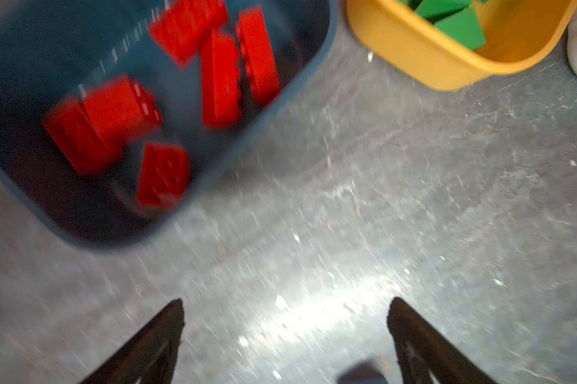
Q1. The dark teal plastic tub near [74, 39] is the destination. Which way should the red studded plastic brick near [262, 73] be pushed: left or right? Return JSON.
A1. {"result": "left"}

Q2. Should the gripper move right or left so that it ends up closer to the green brick near [436, 3]? Return JSON.
A2. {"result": "right"}

Q3. To put the red studded plastic brick near [262, 73] at the green brick near [436, 3], which way in the frame must it move? Answer with up or down. Return JSON.
A3. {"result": "up"}

Q4. Does 30 centimeters of forward motion overshoot the dark teal plastic tub near [74, 39], in terms of where the gripper's fingertips end up? Return JSON.
A4. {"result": true}

